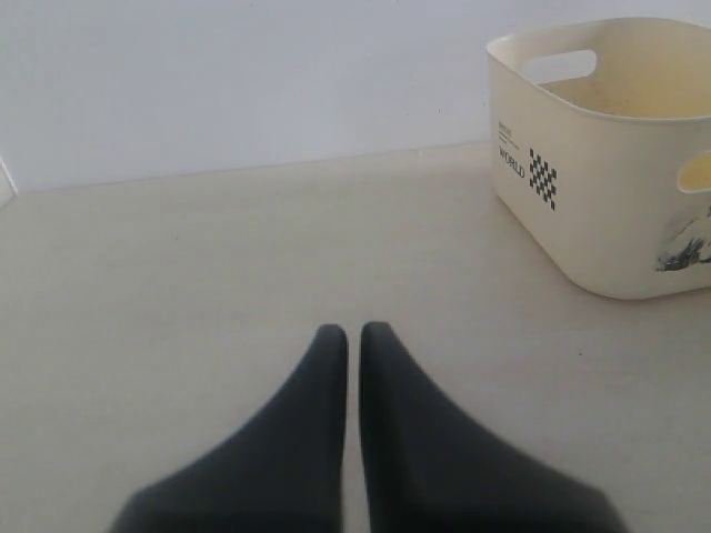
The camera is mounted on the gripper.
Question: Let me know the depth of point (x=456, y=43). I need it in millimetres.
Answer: 623mm.

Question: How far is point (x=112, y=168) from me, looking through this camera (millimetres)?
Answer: 703mm.

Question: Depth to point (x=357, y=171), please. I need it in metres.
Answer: 0.661m.

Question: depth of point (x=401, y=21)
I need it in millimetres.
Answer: 606mm.

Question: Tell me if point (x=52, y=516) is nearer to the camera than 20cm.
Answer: No.

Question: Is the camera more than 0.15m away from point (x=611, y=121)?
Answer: Yes.

